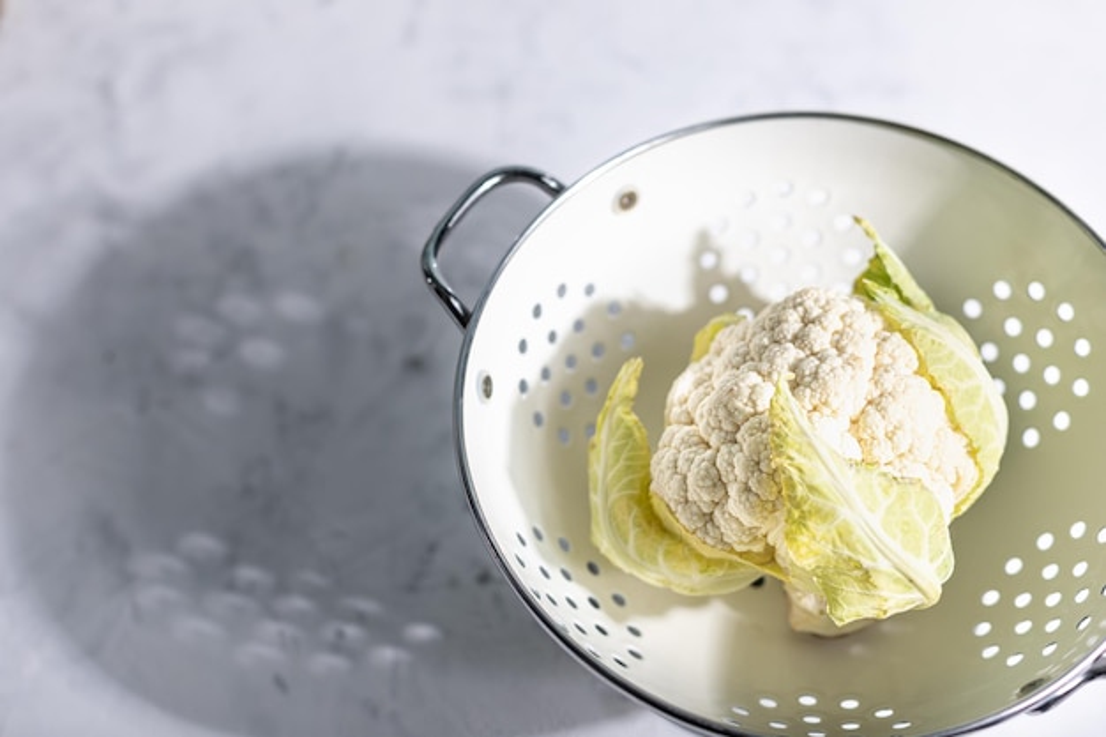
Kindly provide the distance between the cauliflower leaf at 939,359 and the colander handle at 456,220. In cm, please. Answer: roughly 19.3 cm
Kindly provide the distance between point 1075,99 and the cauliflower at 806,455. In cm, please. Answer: roughly 27.5 cm
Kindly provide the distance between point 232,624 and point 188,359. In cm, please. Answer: roughly 12.5 cm
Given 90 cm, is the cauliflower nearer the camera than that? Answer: Yes
